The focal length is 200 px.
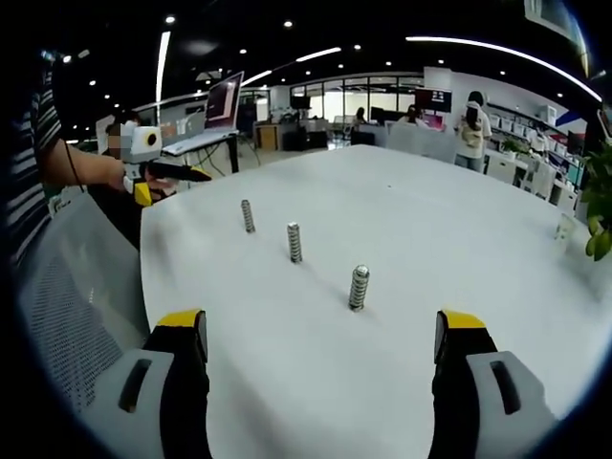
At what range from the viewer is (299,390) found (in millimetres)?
129

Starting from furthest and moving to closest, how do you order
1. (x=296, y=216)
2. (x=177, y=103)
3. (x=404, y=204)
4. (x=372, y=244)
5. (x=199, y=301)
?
(x=177, y=103) > (x=404, y=204) > (x=296, y=216) > (x=372, y=244) > (x=199, y=301)

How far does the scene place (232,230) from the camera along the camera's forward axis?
1.164 ft

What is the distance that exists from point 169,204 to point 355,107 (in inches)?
242.91

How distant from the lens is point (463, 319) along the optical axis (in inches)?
2.48

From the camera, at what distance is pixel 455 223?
0.35 meters

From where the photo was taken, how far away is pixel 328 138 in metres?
5.31

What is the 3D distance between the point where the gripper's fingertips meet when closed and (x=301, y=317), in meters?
0.08

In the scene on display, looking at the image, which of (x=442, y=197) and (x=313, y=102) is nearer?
(x=442, y=197)

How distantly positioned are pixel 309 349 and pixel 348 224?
0.24 m

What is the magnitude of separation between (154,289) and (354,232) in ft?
1.10

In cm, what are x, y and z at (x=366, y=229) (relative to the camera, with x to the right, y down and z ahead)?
(9.1, 0.5, 34.5)

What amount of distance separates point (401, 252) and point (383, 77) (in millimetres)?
6365

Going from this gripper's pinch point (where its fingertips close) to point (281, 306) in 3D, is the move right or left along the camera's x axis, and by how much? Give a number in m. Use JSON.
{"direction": "left", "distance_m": 0.040}

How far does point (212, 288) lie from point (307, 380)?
16.6 centimetres

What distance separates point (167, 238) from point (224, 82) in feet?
2.42

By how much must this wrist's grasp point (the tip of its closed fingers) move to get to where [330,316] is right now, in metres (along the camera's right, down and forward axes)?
(0.013, 0.032, 0.074)

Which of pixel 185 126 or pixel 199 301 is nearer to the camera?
pixel 199 301

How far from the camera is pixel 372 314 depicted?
198mm

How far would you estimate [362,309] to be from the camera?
20.5cm

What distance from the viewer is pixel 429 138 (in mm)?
955

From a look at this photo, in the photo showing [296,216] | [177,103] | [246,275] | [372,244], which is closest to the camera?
[246,275]

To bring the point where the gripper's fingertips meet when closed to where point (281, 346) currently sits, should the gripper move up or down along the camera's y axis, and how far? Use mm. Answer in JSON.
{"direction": "down", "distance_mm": 53}

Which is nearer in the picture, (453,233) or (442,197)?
(453,233)

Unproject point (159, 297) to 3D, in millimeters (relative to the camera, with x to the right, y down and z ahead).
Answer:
(-216, 99, 209)

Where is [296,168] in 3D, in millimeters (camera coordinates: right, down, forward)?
(-62, -210, 711)

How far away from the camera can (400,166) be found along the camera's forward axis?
2.437ft
